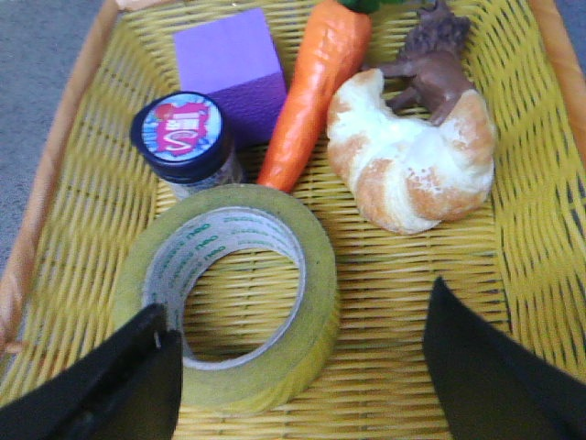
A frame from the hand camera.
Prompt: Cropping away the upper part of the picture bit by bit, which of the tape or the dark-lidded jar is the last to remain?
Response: the tape

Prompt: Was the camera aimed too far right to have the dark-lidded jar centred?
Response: yes

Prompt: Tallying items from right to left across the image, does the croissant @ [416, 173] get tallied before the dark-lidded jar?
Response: yes

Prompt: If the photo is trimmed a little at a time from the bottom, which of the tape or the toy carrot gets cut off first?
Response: the tape

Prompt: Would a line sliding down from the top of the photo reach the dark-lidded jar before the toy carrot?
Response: no

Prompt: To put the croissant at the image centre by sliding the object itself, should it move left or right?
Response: left

